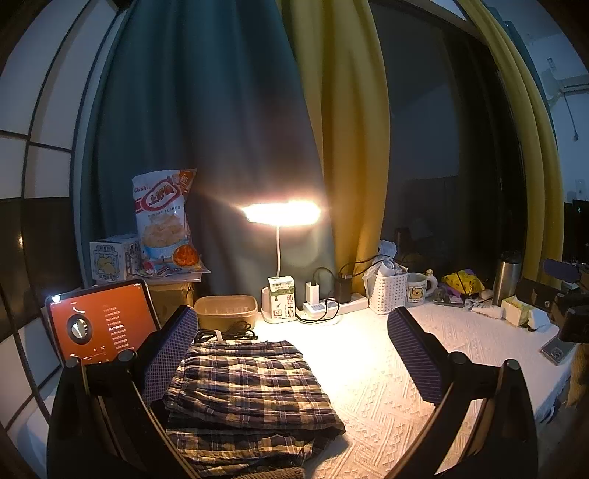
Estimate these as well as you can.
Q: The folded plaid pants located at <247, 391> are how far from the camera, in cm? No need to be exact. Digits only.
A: 27
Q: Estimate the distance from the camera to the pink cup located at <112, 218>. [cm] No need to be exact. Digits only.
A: no pink cup in view
